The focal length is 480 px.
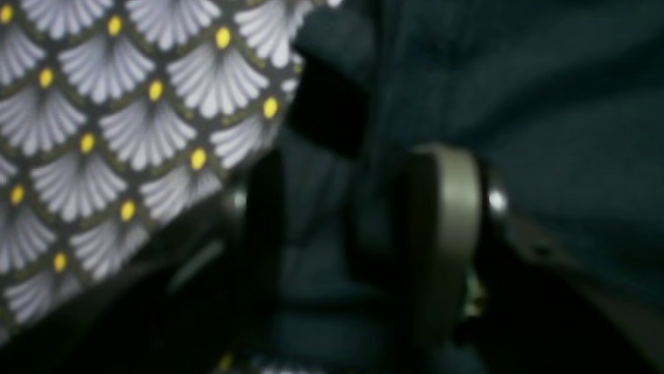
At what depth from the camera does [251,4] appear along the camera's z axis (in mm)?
156

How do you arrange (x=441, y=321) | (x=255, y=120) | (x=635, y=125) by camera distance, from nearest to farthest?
(x=441, y=321) → (x=635, y=125) → (x=255, y=120)

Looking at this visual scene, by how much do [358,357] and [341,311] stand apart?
0.048 feet

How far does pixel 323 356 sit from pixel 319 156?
58mm

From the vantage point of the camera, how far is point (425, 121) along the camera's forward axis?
124 mm

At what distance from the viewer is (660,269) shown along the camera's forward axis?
11.5 centimetres

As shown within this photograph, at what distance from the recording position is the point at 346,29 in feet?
0.411

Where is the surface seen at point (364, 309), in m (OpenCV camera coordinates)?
(0.009, 0.035, 0.133)

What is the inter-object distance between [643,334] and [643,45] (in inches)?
4.06

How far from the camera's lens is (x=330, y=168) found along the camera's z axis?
5.51 inches

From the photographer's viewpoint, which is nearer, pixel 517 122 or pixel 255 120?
pixel 517 122

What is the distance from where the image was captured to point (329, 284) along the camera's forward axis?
0.132 meters

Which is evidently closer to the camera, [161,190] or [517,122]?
[517,122]

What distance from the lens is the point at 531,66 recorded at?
13.0 centimetres

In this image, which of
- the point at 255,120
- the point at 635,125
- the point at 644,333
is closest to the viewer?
the point at 644,333

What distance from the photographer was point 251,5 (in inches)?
6.15

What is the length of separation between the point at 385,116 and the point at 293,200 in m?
0.038

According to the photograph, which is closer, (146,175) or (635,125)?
(635,125)

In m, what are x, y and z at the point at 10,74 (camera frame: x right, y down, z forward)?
(-0.107, -0.037, 0.164)

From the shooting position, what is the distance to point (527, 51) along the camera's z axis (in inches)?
5.21

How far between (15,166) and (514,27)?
0.163 metres

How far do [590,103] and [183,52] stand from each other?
123 millimetres

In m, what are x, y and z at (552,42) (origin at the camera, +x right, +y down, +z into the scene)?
(0.062, -0.041, 0.133)
